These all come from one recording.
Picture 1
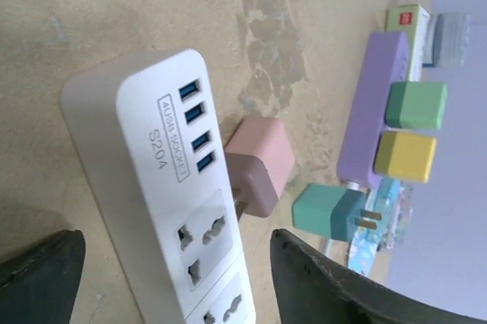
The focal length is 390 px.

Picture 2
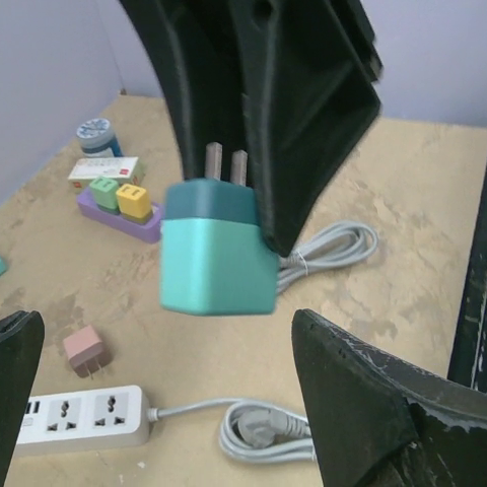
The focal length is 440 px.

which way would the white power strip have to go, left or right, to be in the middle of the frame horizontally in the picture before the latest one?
right
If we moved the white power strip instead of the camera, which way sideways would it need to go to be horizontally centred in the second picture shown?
right
